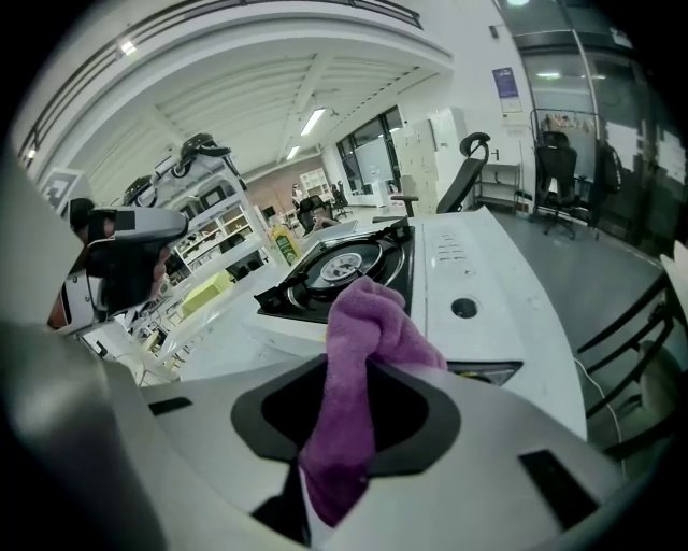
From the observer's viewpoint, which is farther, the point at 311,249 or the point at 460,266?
the point at 311,249

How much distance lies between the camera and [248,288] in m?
1.467

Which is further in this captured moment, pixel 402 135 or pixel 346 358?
pixel 402 135

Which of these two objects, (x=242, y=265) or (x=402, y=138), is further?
(x=402, y=138)

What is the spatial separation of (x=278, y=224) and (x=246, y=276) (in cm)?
176.0

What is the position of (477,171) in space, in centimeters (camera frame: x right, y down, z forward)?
(62.9, -51.3, 58.2)

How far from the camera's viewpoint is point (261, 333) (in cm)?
20.7

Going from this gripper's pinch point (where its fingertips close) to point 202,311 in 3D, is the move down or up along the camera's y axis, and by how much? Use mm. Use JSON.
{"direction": "down", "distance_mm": 351}

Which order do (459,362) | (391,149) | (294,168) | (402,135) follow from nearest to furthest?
(459,362)
(402,135)
(391,149)
(294,168)

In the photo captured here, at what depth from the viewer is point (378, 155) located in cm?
387.0

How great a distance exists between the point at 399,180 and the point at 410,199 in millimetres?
3298

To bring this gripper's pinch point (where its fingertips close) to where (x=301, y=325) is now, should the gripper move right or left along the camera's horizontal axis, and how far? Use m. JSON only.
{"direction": "left", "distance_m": 0.045}

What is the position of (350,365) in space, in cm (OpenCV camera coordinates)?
(0.1, 5.2, 9.0)

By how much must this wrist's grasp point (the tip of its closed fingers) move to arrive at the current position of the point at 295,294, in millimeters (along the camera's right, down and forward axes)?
(-71, -28, 123)

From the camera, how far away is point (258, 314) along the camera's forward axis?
219 millimetres

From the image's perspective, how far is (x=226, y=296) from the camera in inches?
61.10

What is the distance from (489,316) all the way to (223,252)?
7.364ft

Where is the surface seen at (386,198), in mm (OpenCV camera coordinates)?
(1033, -2138, 4110)

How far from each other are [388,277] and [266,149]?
5.336 metres

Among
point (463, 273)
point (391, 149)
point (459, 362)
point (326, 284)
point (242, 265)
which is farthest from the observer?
point (391, 149)

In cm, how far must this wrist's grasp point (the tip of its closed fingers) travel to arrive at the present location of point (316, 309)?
9.0

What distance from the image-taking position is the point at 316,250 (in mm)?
348

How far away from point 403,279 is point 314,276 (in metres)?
0.136

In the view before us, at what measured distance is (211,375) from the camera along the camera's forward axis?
24.3 centimetres

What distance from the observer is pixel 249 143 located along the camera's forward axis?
276.6 cm

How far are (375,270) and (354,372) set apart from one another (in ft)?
0.432

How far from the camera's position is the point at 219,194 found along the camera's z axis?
106.4cm
